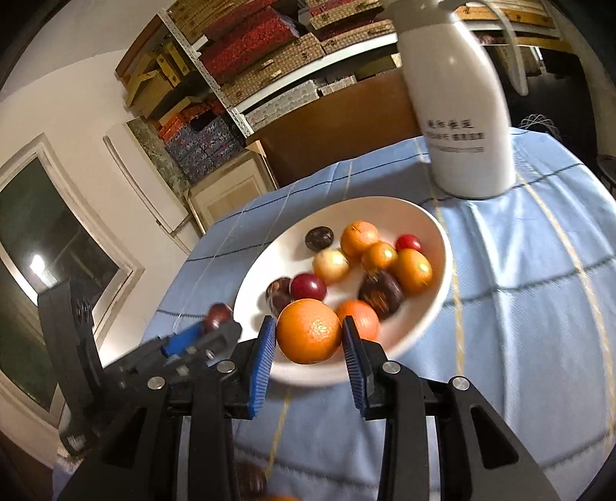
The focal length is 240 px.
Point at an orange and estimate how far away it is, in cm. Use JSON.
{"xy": [310, 332], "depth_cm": 11.3}
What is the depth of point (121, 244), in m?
1.03
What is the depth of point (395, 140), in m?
0.92
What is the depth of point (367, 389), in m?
0.07
